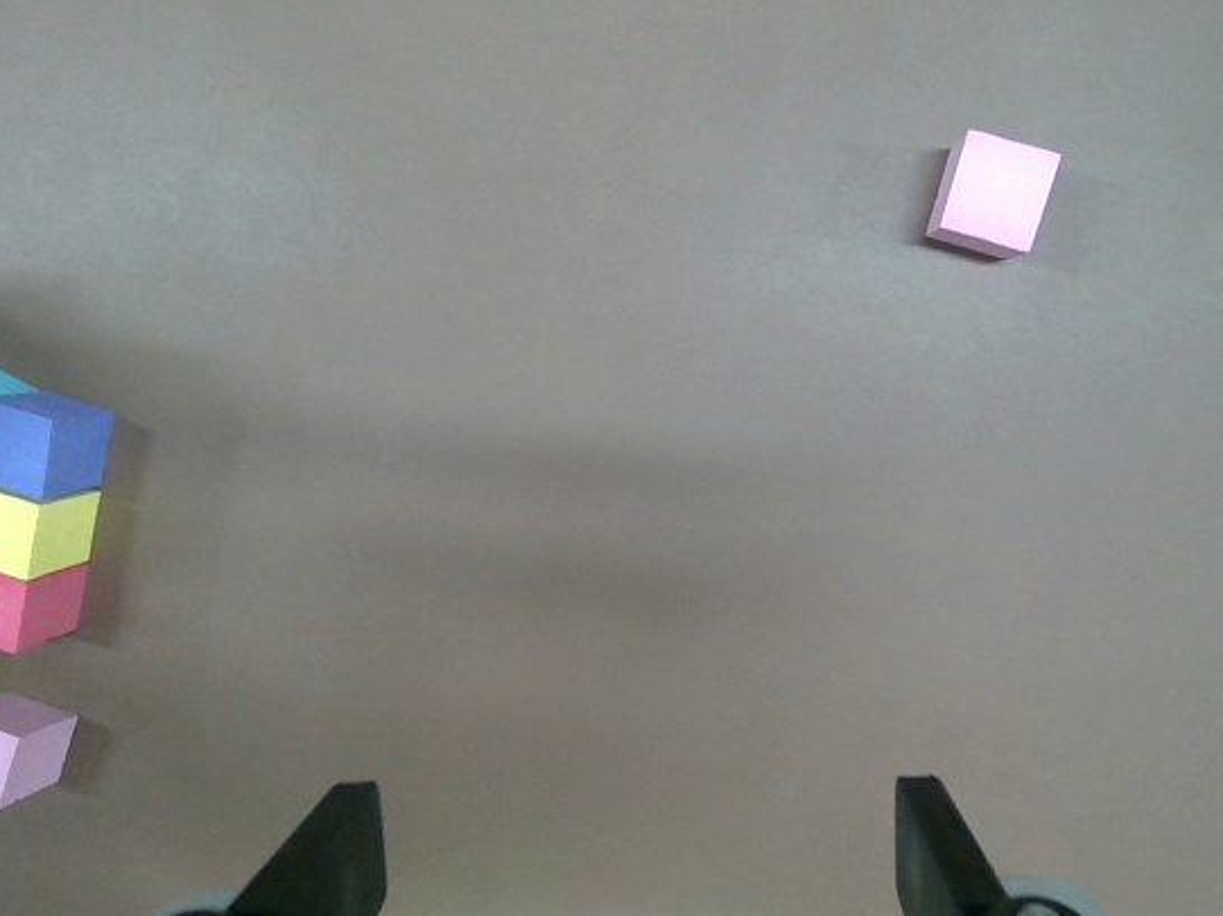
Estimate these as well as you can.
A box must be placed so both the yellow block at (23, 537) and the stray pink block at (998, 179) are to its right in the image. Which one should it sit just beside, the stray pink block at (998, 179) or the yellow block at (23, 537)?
the yellow block

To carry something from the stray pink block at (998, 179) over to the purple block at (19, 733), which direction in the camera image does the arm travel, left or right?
left

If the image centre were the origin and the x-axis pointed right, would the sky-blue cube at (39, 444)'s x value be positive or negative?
negative

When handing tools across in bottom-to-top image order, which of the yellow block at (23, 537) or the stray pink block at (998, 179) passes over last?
the stray pink block

